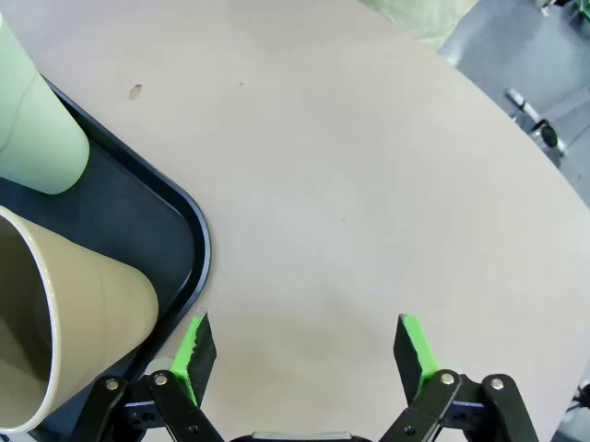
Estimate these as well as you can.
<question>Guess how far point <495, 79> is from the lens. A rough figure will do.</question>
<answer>112 cm from the camera.</answer>
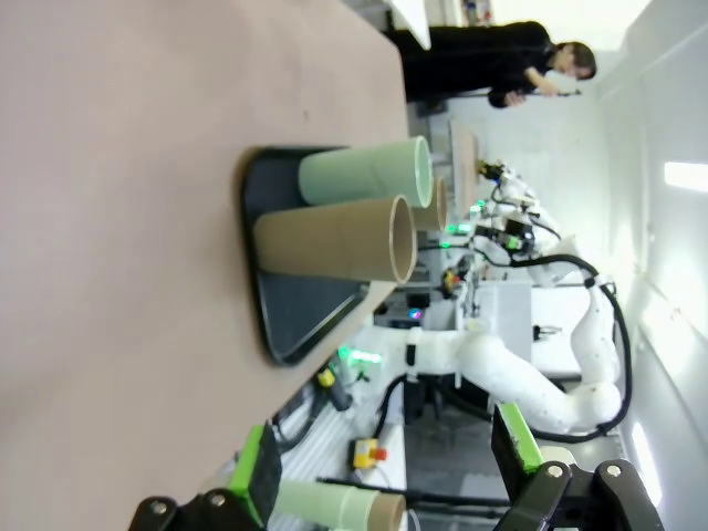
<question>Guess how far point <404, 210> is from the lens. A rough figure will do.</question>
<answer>41 cm from the camera.</answer>
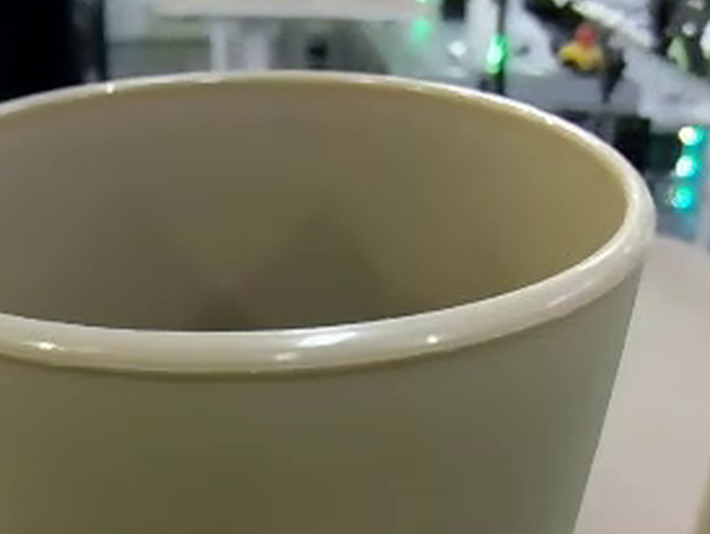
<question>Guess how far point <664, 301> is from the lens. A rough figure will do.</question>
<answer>70 cm from the camera.</answer>
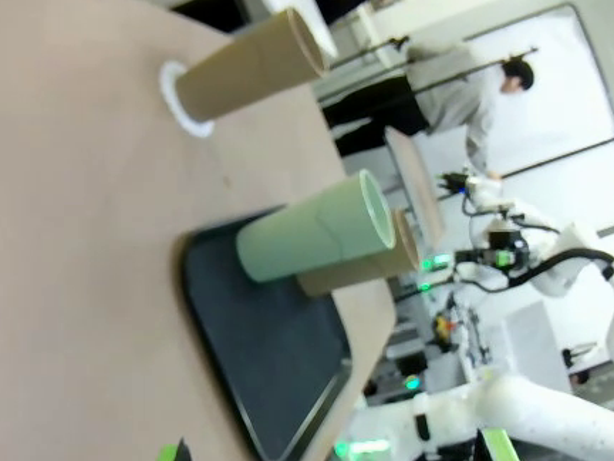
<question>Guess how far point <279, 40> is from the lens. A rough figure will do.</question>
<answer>51 cm from the camera.</answer>
